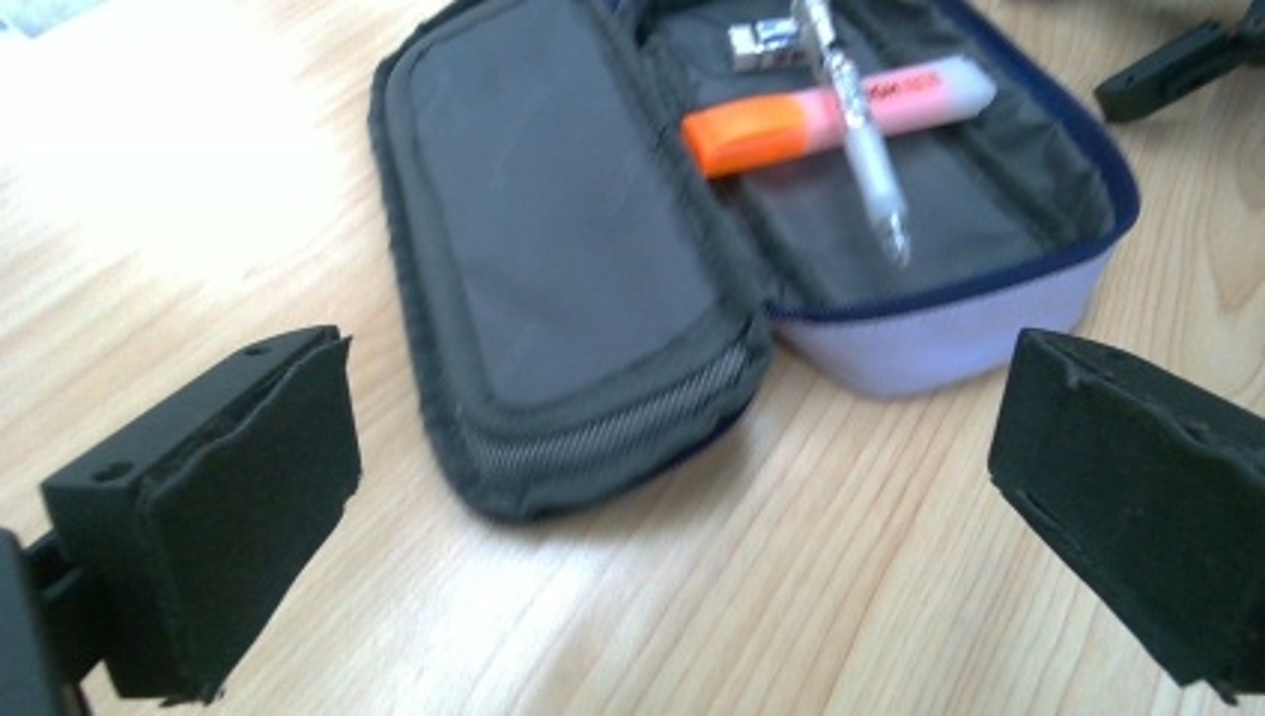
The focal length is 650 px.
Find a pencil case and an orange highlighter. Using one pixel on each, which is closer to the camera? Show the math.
Pencil case: pixel (613, 275), depth ≈ 19.5 cm
Orange highlighter: pixel (753, 132), depth ≈ 22.7 cm
Depths: 19.5 < 22.7
Closer to the camera: pencil case
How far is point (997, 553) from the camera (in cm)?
17.8
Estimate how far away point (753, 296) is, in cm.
18.3
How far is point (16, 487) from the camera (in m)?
0.19
